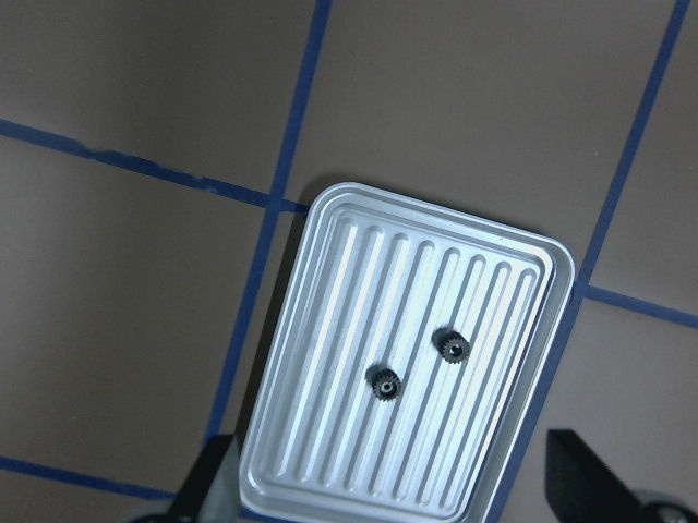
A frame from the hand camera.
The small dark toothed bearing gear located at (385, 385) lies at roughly 38.1 centimetres from the camera.
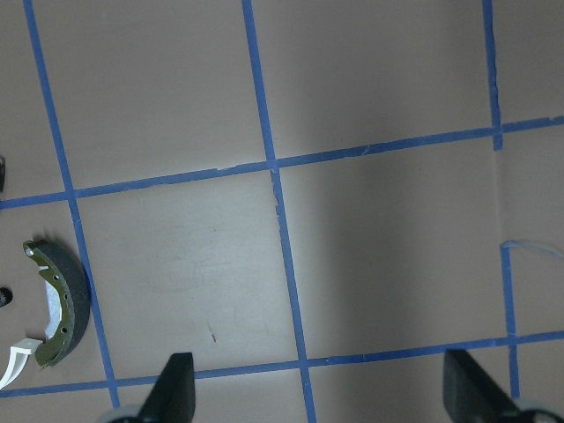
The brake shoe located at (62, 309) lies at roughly 47.9 centimetres from the camera.
